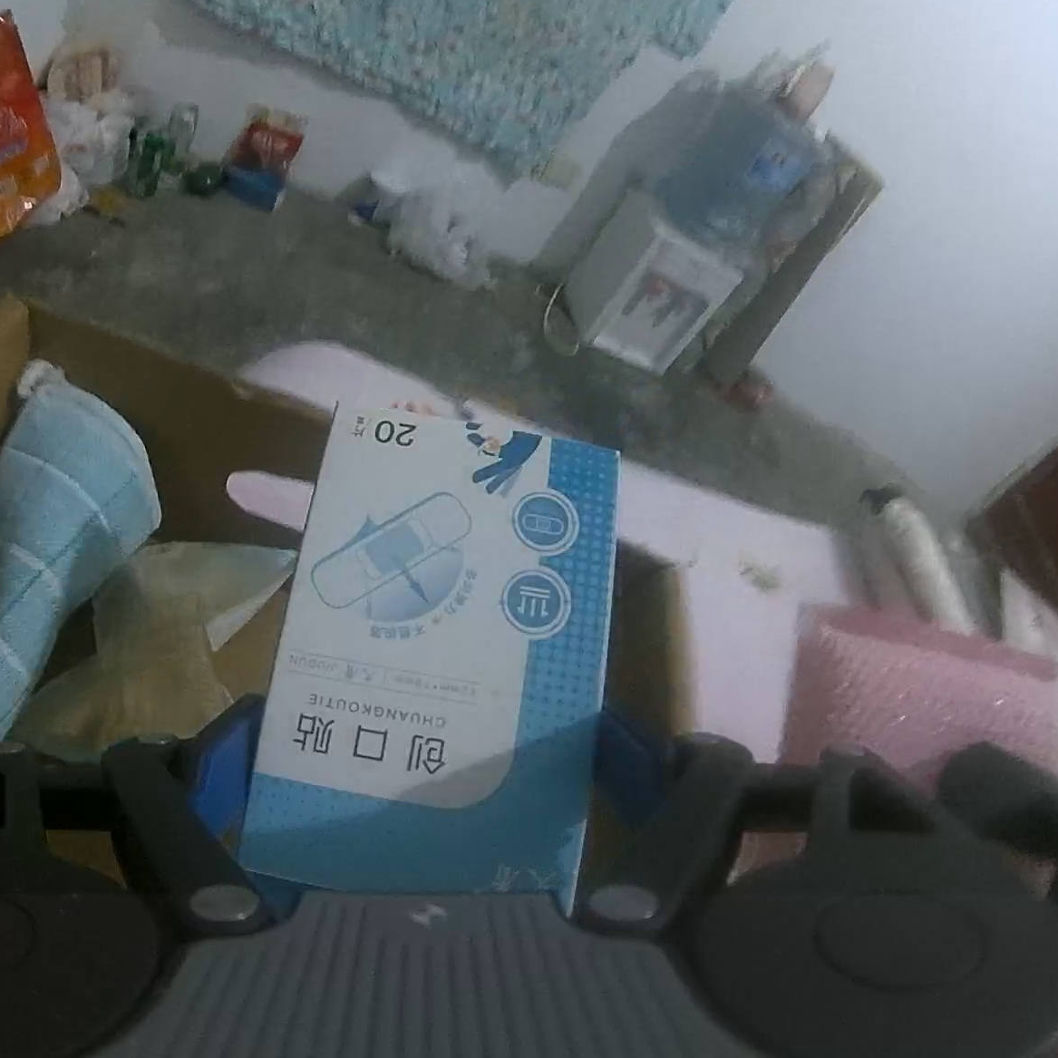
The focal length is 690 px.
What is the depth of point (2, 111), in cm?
80.5
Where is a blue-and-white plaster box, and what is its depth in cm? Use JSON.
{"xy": [433, 655], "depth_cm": 12.6}
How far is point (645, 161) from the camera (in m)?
1.397
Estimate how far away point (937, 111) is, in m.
1.098
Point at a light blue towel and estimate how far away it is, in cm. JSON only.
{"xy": [34, 583], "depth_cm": 20.0}
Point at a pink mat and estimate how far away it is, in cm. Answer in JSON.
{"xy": [737, 565], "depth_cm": 50.3}
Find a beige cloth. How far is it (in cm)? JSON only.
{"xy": [148, 646], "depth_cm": 22.2}
